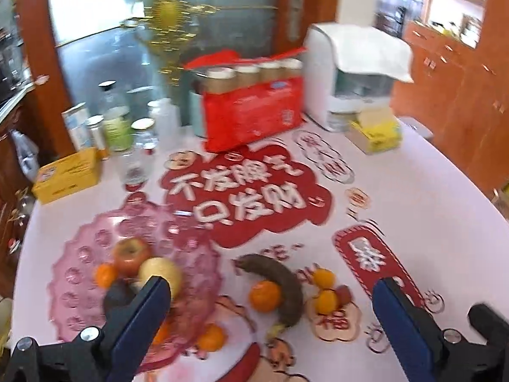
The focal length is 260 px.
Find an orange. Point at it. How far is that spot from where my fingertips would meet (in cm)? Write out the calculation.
Where the fingertips would meet: at (267, 276), depth: about 13.1 cm
Orange: at (266, 295), depth: about 34.7 cm
Ahead = object depth - fingertip depth = 34.7 - 13.1 = 21.6 cm
Right of the fingertips: about -0.2 cm
Down from the fingertips: about 8.4 cm
Total distance = sqrt(ahead^2 + right^2 + down^2) = sqrt(21.6^2 + (-0.2)^2 + 8.4^2) = 23.2 cm
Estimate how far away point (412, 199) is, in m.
0.540
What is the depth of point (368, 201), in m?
0.529
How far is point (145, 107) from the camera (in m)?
0.627
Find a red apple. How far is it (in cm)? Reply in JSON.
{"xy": [130, 252], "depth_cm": 34.7}
